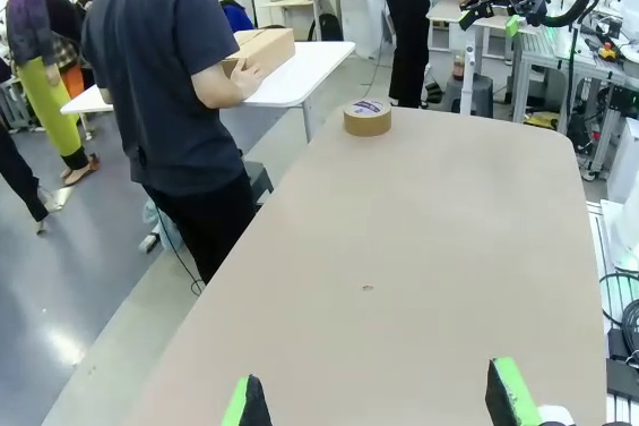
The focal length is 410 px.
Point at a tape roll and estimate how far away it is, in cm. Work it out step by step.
Pixel: (368, 118)
Endpoints: (343, 117), (390, 117)
Size in pixels = 390 - 343 = 47 px
Actual size ≈ 10.7 cm
Distance from the camera = focal length * actual size / size in pixels = 410 * 10.7 / 47 = 93.3 cm
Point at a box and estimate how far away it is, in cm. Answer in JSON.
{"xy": [260, 50], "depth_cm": 119.8}
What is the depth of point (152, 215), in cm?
185.5
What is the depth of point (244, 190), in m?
1.089
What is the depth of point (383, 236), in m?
0.661
